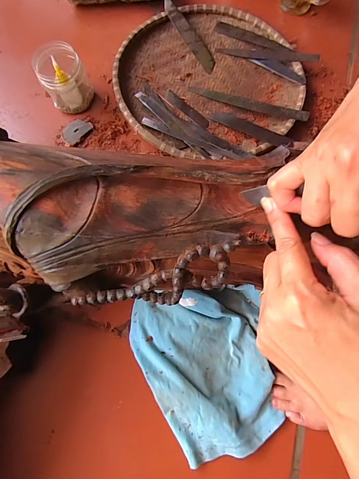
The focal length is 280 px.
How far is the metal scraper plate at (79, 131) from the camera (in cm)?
50.3
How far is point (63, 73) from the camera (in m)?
0.446
